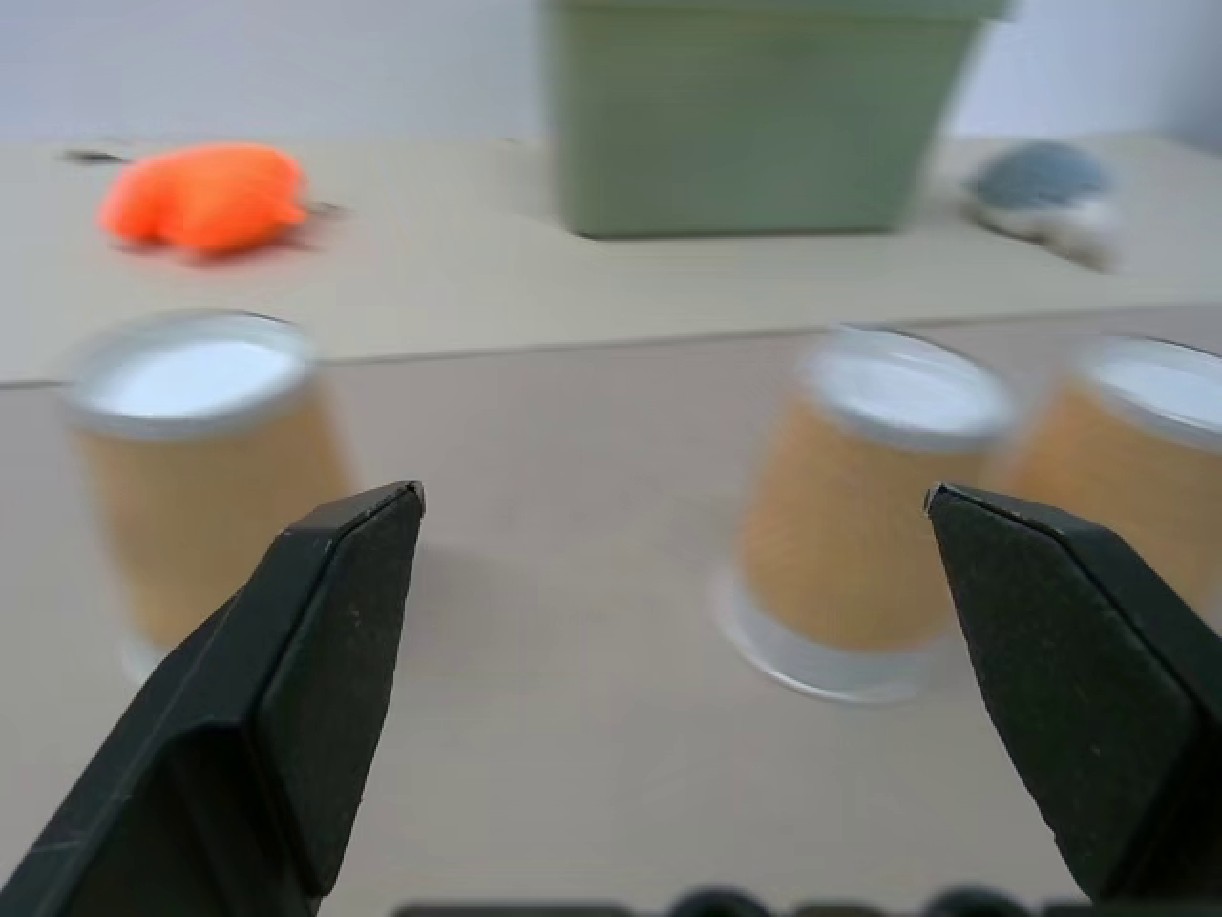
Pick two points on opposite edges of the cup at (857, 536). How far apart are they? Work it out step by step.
True size ~ 10.4 cm
Edges: (810, 693), (917, 338)
Size in pixels = sqrt((917 - 810)**2 + (693 - 338)**2) = 371 px
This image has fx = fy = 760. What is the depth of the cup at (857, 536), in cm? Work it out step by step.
Distance from the camera = focal length * true size / size in pixels = 760 * 10.4 / 371 = 21.3 cm
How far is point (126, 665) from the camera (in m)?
0.206
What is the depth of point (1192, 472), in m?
0.184
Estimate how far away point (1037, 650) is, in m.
0.078
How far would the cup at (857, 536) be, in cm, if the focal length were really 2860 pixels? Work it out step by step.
Distance from the camera = focal length * true size / size in pixels = 2860 * 10.4 / 371 = 80.2 cm
